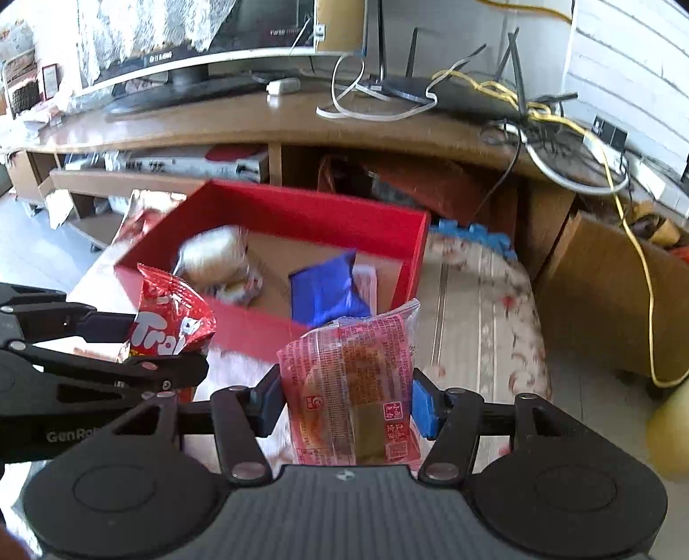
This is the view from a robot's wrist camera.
**Question:** Work out which of the spot at pixel <237, 318> and the spot at pixel <532, 129> is closer to the camera.
**Answer:** the spot at pixel <237, 318>

**Question:** which is deeper the spot at pixel <464, 26> or the spot at pixel <468, 328>
**Answer:** the spot at pixel <464, 26>

**Question:** Give the depth of the spot at pixel <141, 470> relative to the camera. Round it.
**Answer:** 0.05 meters

**Question:** Give me the range from the camera to the spot at pixel <176, 491>. Round it.
**Answer:** 0.04 meters

**Question:** distance camera the spot at pixel <557, 278>
Round it.
**Answer:** 0.37 meters

**Question:** Length of the straight line joining the spot at pixel <464, 26> and the spot at pixel <468, 328>? Round it.
**Answer:** 0.63 meters

**Question:** How far off is the spot at pixel <176, 491> from the spot at pixel <141, 470>? Round it.
**Answer:** 0.01 meters

